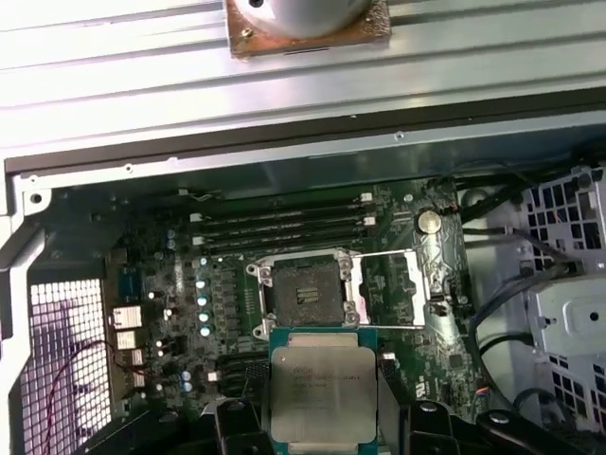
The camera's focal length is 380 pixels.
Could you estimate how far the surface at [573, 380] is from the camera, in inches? It's roughly 11.8 in from the lens.
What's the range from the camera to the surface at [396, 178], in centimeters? 33.0 cm.
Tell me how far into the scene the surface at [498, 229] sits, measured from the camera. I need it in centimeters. It's about 34.6 cm away.
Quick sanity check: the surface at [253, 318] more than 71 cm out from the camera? Nope
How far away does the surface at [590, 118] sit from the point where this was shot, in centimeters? About 18.4 cm.
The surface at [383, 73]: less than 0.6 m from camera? Yep
